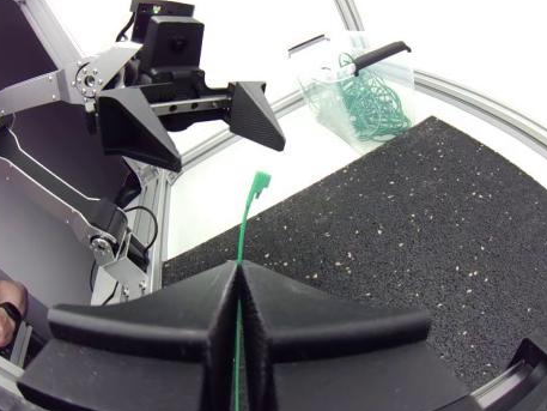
Q1. What distance is pixel (414, 163) from the camera at?
A1. 38.9 centimetres

Q2. What distance is pixel (359, 183) from the camera at?
A2. 41.3 centimetres

Q3. What distance is pixel (23, 221) from the camera at?
A3. 100.1 centimetres

Q4. What distance is pixel (138, 55) from the camera at?
A4. 22.2 centimetres

Q5. What distance is pixel (436, 239) from the camera at?
A5. 29.0 centimetres

Q6. What distance is pixel (318, 97) from the camera at?
A6. 49.7 centimetres

Q7. Pixel (414, 163) to pixel (310, 248), how far?
A7. 21.5 centimetres

